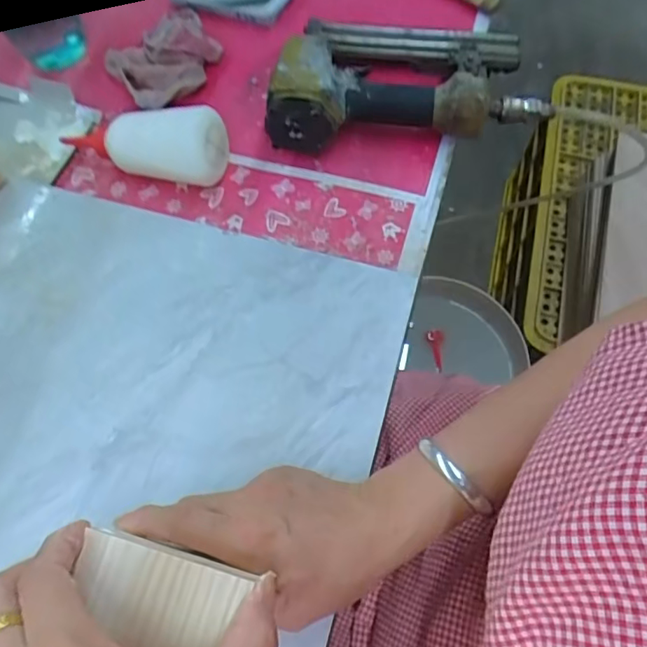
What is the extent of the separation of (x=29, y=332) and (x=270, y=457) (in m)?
0.219

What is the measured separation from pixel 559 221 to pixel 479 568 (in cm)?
72.6

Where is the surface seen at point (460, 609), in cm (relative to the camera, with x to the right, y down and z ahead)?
(9.0, 18.9, 35.7)

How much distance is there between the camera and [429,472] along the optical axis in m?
0.318

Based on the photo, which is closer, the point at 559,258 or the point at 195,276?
the point at 195,276

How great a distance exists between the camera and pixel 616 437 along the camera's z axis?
0.623 ft

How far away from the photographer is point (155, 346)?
428 mm

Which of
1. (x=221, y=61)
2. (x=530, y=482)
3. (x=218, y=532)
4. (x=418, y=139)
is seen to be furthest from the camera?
(x=221, y=61)

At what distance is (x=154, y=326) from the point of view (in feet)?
1.425

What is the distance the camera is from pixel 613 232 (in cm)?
73.2

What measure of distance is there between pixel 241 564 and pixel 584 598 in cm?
17.1

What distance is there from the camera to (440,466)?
0.317 meters

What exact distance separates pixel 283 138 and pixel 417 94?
128mm

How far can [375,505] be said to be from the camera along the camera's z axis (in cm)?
31.5

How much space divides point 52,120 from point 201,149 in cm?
20.0

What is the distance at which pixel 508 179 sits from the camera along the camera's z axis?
1.373 m

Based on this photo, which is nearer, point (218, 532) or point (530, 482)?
point (530, 482)

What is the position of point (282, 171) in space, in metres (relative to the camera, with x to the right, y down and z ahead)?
(-0.038, -0.142, 0.505)

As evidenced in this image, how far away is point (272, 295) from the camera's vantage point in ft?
1.440

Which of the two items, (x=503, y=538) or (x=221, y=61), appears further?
(x=221, y=61)

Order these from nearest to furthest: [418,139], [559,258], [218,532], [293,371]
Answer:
[218,532], [293,371], [418,139], [559,258]

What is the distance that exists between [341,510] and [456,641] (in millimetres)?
126

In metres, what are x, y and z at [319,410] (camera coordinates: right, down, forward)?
(-0.003, 0.065, 0.401)
